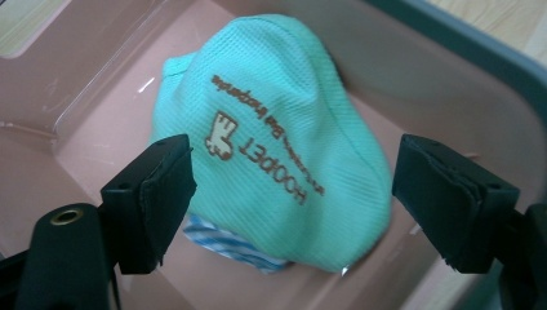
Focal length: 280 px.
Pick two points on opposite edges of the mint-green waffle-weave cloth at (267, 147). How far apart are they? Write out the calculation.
Real size ≈ 14.8 cm
Edges: (208, 42), (336, 270)
Apparent size = sqrt((336 - 208)^2 + (270 - 42)^2) = 261 px
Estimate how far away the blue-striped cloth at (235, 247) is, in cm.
16.4
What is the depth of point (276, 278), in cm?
17.5
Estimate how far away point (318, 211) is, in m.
0.151
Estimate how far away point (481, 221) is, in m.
0.067
